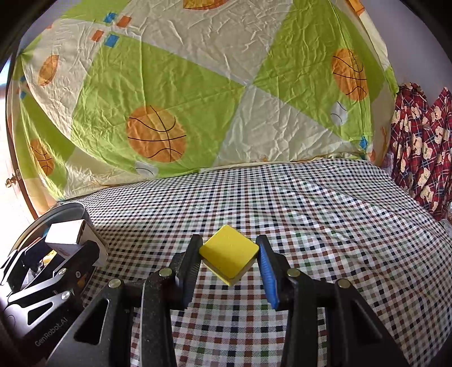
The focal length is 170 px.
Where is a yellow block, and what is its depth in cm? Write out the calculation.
Location: (228, 253)
Endpoints: (212, 271), (245, 236)
Size in pixels = √((245 - 212)² + (271 - 236)²) = 48 px
Actual size ≈ 3.1 cm
Depth = focal length × actual size / size in pixels = 170 × 3.1 / 48 = 11.0 cm
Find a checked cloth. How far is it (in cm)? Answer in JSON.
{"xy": [338, 218], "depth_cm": 23.3}
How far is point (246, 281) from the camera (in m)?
0.173
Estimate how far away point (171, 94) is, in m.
0.339
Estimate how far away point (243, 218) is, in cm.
26.9
